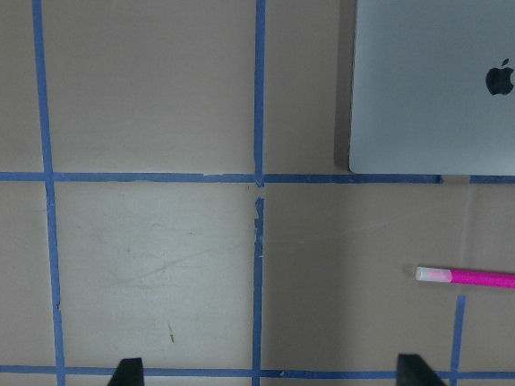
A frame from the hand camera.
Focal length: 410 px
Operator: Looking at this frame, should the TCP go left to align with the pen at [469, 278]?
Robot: no
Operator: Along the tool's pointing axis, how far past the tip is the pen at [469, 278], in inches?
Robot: 12.1 in
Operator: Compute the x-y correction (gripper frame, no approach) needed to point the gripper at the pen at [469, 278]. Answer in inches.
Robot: 10.0 in to the right / 1.8 in down
